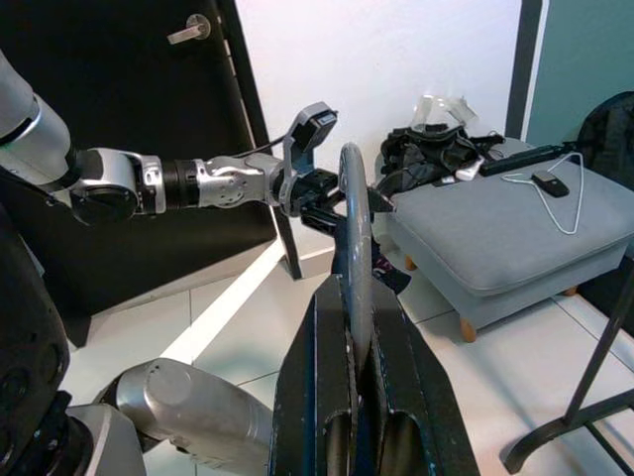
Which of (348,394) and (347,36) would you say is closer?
(348,394)

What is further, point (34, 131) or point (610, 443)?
point (610, 443)

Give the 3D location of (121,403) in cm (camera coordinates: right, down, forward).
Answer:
(-18.3, 15.9, 37.3)

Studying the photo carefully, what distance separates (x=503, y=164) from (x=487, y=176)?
54 mm

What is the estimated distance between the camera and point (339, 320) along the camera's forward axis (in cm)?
8.1

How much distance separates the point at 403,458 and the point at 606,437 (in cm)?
109.0

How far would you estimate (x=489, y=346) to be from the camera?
1101mm

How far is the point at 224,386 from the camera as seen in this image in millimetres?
448

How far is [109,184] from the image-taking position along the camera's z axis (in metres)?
0.38

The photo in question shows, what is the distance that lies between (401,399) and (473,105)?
1347 millimetres

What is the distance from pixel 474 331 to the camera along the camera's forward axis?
1094 millimetres

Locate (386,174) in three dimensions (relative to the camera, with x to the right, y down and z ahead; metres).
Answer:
(0.212, -0.179, 1.216)

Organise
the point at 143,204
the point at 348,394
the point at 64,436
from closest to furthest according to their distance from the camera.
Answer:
the point at 348,394, the point at 64,436, the point at 143,204

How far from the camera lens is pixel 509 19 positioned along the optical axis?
1132 mm

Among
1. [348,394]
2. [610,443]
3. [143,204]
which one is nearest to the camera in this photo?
[348,394]

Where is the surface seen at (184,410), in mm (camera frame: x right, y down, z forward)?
(-130, 173, 390)

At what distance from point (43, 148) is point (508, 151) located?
1196mm

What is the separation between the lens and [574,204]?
0.98 m

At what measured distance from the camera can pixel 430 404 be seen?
0.07 meters

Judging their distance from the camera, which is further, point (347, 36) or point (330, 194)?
point (347, 36)

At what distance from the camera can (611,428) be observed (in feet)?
2.90

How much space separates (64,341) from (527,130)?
4.730ft

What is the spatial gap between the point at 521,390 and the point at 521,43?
97.4cm
